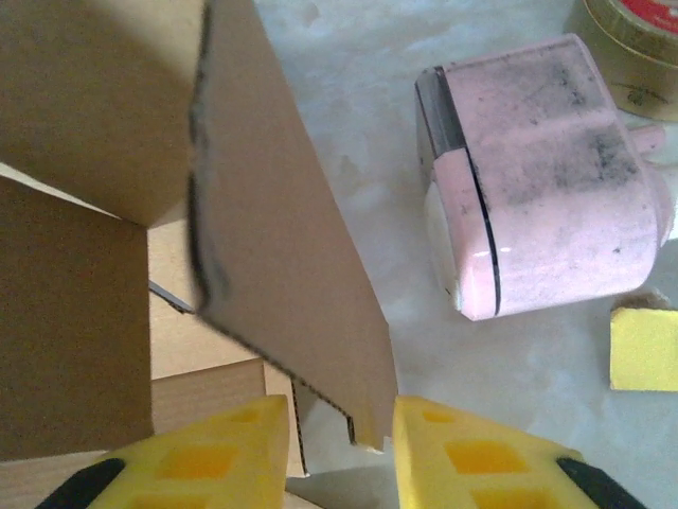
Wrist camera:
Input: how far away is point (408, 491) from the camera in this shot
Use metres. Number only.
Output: 0.078
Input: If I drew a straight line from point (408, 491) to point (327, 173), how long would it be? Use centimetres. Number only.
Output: 15.6
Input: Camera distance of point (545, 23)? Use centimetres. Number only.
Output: 21.0
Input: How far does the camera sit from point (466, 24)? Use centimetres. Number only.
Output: 22.0
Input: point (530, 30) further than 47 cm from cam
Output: no
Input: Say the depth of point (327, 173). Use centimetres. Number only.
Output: 20.7
